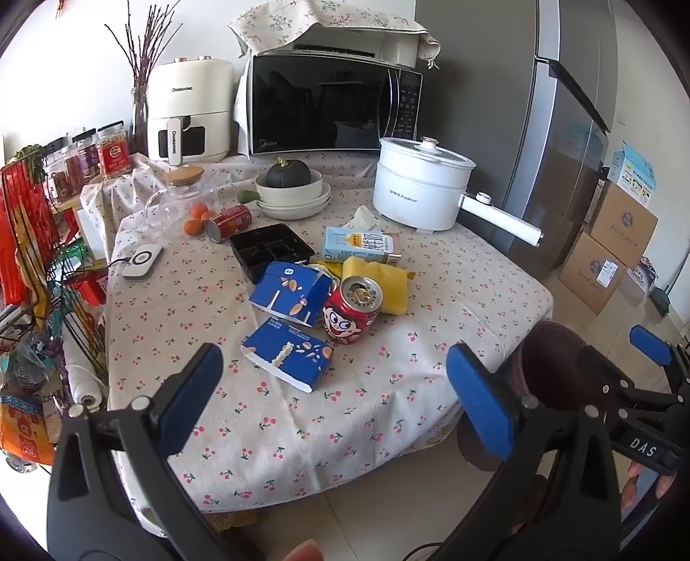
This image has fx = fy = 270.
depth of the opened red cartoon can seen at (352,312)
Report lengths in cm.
26.9 centimeters.
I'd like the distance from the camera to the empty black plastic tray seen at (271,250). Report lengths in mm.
433 millimeters.
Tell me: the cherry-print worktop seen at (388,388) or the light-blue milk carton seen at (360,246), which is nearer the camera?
The cherry-print worktop.
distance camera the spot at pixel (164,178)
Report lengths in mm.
535 millimeters.
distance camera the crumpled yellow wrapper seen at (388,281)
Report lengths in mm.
346 millimeters.
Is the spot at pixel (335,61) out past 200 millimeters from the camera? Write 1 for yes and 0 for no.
1
